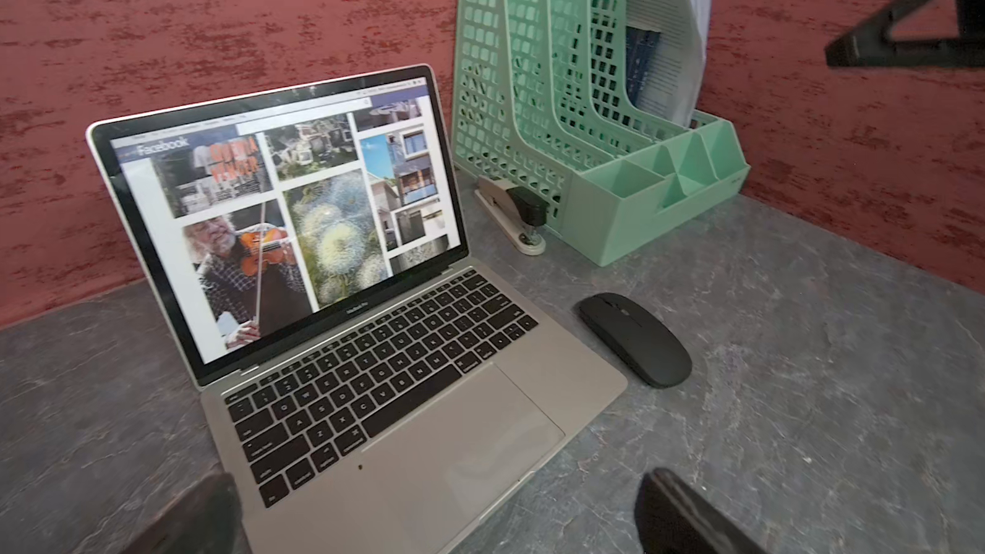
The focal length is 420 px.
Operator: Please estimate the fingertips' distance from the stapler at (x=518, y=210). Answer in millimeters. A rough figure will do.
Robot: 441
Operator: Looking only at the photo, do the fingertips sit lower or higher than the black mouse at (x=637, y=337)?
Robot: lower
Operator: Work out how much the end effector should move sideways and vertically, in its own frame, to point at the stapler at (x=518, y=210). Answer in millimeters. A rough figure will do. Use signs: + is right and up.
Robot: 99, -99
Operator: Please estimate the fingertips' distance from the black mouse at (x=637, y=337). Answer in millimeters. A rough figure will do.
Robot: 355
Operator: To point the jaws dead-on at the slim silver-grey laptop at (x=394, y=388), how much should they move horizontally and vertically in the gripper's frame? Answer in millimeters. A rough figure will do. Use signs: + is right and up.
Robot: -37, -171
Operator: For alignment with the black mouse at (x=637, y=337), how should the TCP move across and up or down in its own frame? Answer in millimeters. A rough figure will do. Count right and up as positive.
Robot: 189, -156
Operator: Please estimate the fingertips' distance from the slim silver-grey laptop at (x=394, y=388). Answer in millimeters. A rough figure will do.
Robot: 273
